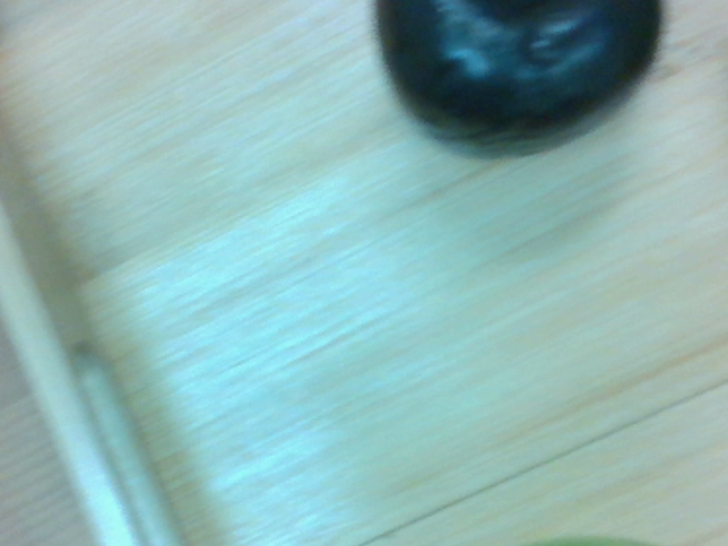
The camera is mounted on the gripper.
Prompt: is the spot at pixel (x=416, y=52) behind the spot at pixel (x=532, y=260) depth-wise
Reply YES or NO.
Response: NO

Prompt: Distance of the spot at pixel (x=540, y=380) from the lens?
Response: about 10.5 inches

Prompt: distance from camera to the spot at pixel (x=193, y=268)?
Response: about 10.7 inches

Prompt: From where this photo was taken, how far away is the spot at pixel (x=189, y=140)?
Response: about 10.8 inches

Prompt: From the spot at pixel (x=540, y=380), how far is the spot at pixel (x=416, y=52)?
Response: about 3.2 inches

